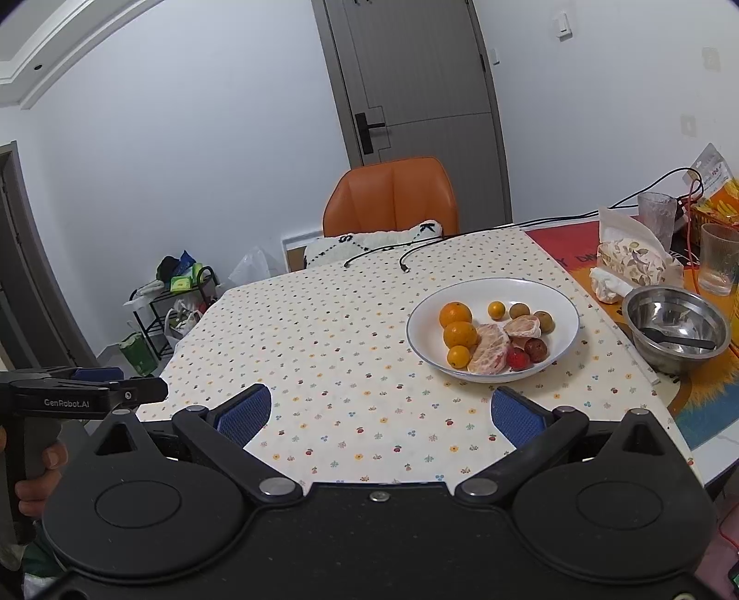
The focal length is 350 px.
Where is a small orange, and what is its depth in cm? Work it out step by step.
Position in the image: (455, 311)
Edges: (438, 317), (470, 310)
Size in the image = √((470 - 438)² + (317 - 310)²) = 33 px
Real size ≈ 4.0 cm
Distance from the camera = focal length × real size / size in the image = 350 × 4.0 / 33 = 42.4 cm
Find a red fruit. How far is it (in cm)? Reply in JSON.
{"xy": [519, 361], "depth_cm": 33.9}
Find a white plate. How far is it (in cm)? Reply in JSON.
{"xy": [424, 334], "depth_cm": 42.2}
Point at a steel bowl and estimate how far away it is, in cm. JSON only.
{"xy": [673, 311], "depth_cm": 31.7}
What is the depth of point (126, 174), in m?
1.691
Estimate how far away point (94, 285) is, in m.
2.010
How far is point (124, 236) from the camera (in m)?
1.874
